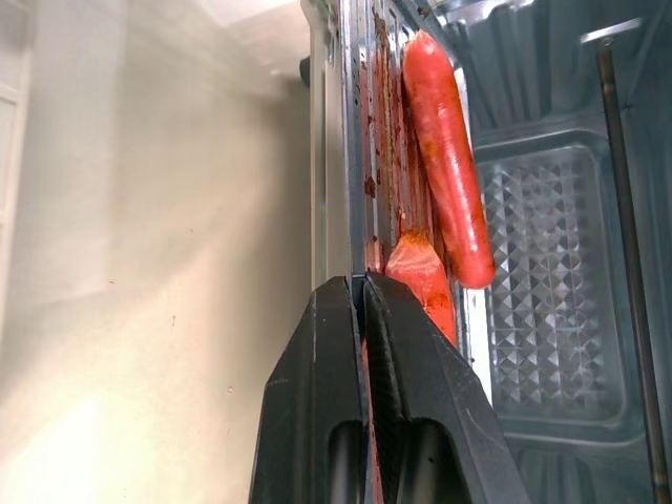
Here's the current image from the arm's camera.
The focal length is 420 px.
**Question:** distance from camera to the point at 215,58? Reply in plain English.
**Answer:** Its depth is about 25.1 cm.

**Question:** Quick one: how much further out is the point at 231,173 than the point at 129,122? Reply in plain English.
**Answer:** The gap is 5.5 cm.

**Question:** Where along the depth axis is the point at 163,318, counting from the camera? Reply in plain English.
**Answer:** Close to 19.3 cm.

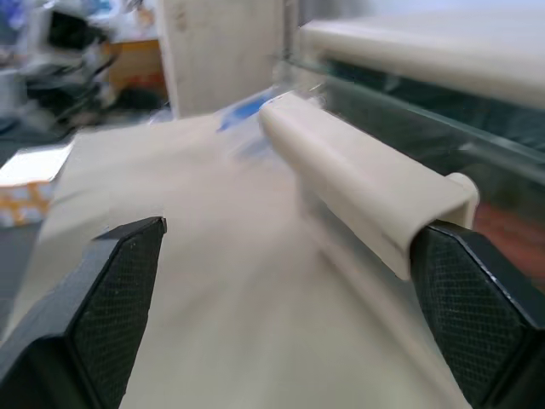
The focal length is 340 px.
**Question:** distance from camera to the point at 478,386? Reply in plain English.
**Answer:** Its depth is about 6.6 cm.

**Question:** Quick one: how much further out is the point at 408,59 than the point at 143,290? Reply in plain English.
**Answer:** The gap is 7.2 cm.

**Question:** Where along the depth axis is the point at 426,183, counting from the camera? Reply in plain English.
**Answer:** Close to 9.8 cm.

